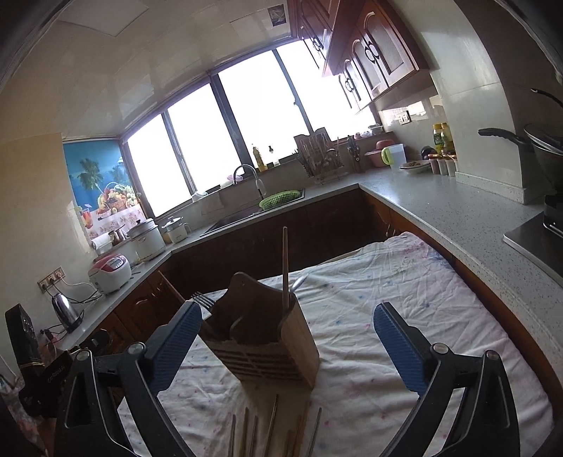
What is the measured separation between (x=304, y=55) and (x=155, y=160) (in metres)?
1.717

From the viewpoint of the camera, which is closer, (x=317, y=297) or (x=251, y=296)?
(x=251, y=296)

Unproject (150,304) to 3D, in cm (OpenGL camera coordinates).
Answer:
(-80.8, -38.2, -107.3)

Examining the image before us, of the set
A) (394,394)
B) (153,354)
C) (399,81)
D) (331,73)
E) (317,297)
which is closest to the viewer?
(153,354)

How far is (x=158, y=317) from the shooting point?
1.098 m

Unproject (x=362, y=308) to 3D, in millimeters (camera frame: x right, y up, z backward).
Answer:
(139, -121, -360)

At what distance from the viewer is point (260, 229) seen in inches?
50.53

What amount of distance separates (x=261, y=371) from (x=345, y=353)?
0.414 feet

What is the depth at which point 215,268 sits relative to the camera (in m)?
1.423

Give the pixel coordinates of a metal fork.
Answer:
(204, 302)

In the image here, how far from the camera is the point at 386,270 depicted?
432 mm

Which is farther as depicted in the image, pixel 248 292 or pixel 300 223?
pixel 300 223

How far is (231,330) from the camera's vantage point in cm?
24.2

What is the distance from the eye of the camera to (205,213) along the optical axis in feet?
5.935

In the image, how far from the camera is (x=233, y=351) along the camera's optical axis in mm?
255

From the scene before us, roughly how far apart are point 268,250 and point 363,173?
79.8cm

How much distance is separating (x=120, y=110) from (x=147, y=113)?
14.13 inches

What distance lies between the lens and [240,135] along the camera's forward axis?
1.637 metres
